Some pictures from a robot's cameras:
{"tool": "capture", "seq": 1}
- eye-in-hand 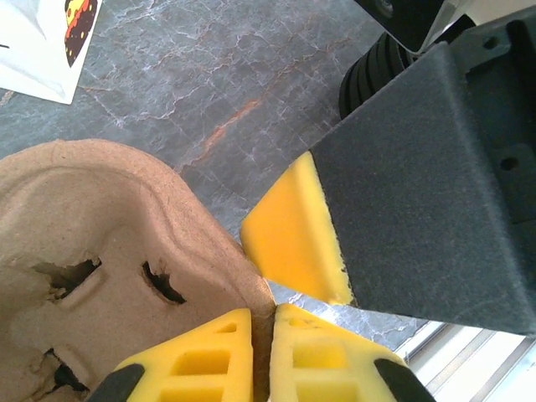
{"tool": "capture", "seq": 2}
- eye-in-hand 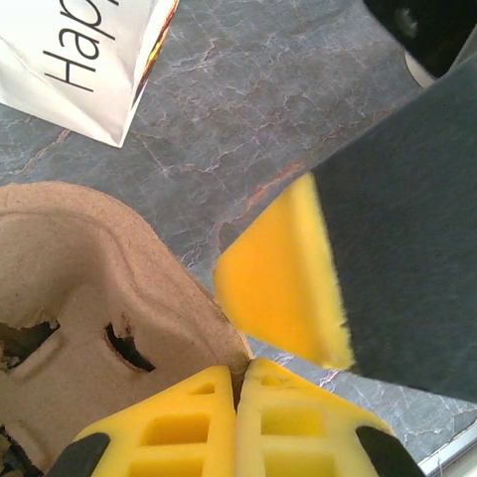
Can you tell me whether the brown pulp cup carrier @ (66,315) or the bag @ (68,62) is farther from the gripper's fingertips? bag
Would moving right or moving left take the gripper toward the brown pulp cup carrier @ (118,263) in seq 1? left
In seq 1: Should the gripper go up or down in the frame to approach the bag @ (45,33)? up
